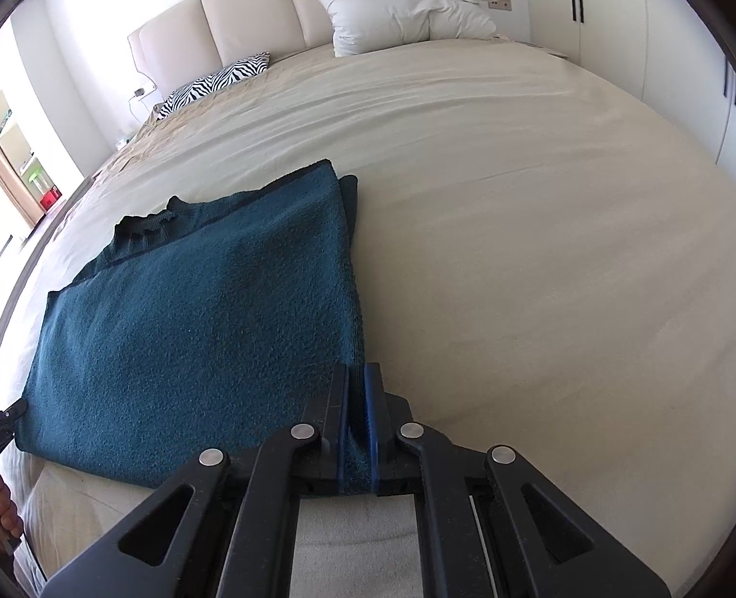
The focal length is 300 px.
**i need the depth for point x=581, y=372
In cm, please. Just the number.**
12.6

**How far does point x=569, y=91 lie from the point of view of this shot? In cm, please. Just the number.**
34.9

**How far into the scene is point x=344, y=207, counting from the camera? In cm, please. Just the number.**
21.6

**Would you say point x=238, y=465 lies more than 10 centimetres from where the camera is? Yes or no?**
No.

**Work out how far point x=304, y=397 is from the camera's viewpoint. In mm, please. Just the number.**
135

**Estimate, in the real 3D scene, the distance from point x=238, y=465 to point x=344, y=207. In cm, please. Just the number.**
19.0

